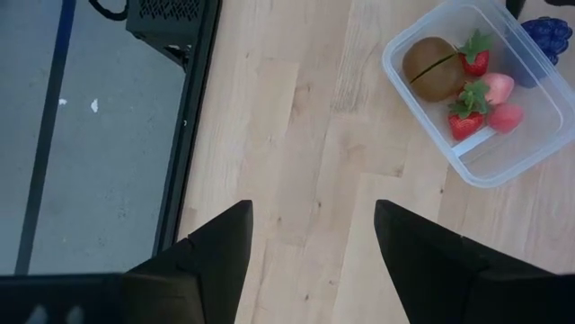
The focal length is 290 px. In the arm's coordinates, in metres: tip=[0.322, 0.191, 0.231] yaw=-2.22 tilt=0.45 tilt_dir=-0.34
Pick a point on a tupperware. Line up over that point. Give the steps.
Tupperware: pixel (531, 154)
Spot straight below the gripper: (328, 196)
Gap right in the image ≈ 0.188 m
Gap up in the image ≈ 0.041 m
Image right, in the arm's axes = (cos(yaw), sin(yaw)) = (cos(-2.22), sin(-2.22)) = (-0.605, -0.797)
Image up, in the arm's axes = (-sin(yaw), cos(yaw)) = (0.797, -0.605)
Move = gap right · image right + gap up · image up = 0.188 · (-0.605, -0.797) + 0.041 · (0.797, -0.605) = (-0.081, -0.175) m
Target = tip + move = (0.322, 0.191) + (-0.081, -0.175) = (0.241, 0.016) m
Distance to move = √((-0.081)² + (-0.175)²) = 0.193 m
Lined up before moving (within 0.02 m)? 0.193 ≥ 0.02, so no
